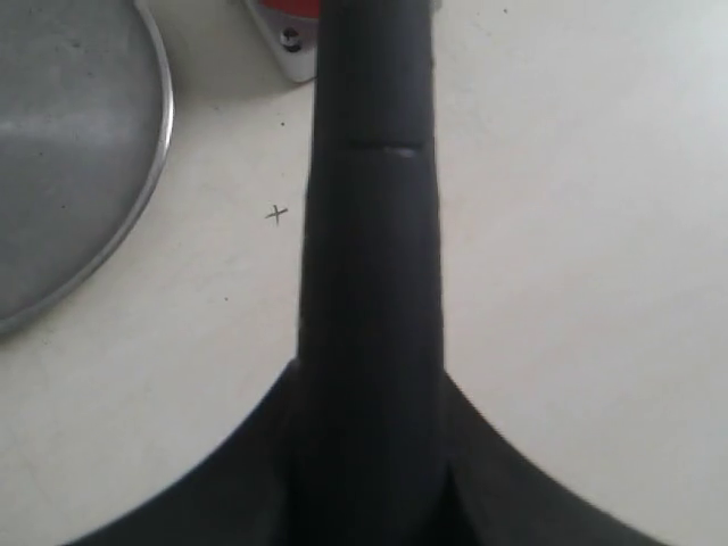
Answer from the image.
Comparing how far the surface at [245, 468] and the surface at [179, 33] are from the camera, the farther is the surface at [179, 33].
The scene depth at the surface at [679, 99] is 26.5 centimeters.
Relative to the camera, the surface at [140, 151] sits at a depth of 24.9 centimeters.
Given the surface at [344, 453] and the surface at [444, 281], the farther one from the lens is the surface at [444, 281].
As the crow flies, the surface at [140, 151] to the surface at [638, 446] is 24.6 centimeters.
The range from the camera to the surface at [638, 446] is 23.2 centimeters.
